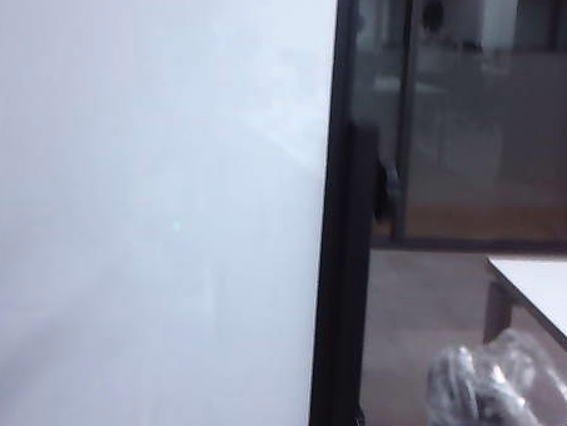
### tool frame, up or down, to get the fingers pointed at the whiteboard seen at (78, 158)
down

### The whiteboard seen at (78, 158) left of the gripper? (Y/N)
Y

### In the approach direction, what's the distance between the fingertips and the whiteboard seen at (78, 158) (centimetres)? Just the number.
28.8

